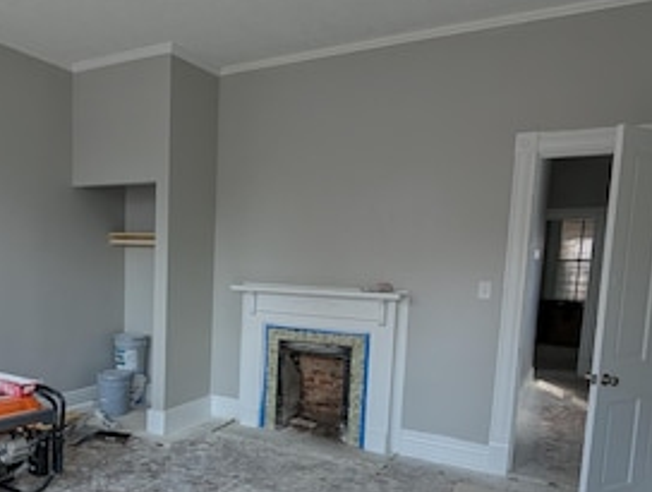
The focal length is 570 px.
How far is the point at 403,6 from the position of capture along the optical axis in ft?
12.7

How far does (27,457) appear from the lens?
9.12 feet

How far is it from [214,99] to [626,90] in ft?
9.11

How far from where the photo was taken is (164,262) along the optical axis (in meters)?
4.19

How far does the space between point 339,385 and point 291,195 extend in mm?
1548

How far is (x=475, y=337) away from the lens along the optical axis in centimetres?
414

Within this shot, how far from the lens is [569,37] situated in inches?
159

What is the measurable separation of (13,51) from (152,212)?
1.65 metres

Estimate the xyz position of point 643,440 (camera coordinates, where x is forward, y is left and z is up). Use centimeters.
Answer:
(345, -166, -110)

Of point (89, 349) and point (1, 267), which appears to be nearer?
point (1, 267)

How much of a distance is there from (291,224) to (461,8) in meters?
1.76

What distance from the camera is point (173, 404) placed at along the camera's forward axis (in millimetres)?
4254

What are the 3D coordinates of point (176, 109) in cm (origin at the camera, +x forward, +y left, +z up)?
(432, 116, 99)

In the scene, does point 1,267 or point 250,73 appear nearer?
point 1,267

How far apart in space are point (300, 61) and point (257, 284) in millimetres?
1713

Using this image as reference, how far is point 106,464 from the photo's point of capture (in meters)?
3.44

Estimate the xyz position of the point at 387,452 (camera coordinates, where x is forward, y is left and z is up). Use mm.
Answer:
(4233, -405, -1538)

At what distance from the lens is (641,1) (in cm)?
391

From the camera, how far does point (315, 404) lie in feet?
15.4

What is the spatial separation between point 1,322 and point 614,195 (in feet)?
12.7
